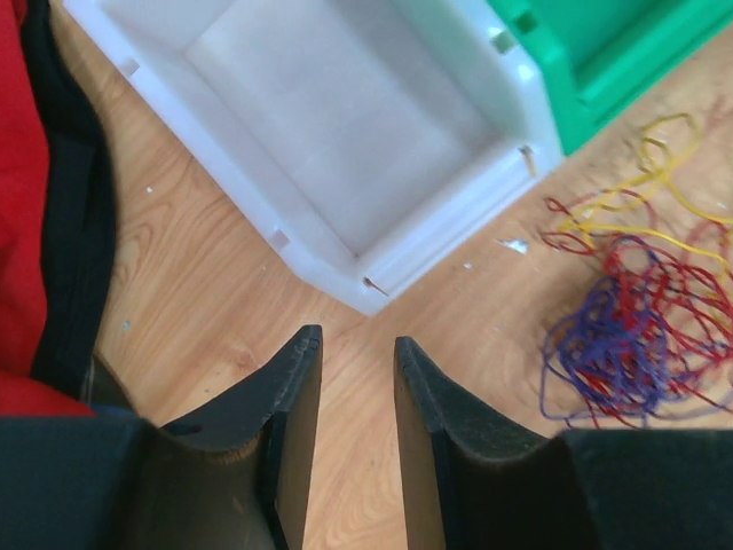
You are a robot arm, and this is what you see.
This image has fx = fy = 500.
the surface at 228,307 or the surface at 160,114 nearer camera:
The surface at 160,114
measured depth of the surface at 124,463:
3 cm
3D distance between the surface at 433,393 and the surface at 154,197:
24 cm
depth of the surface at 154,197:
28 cm
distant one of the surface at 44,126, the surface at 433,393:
The surface at 44,126
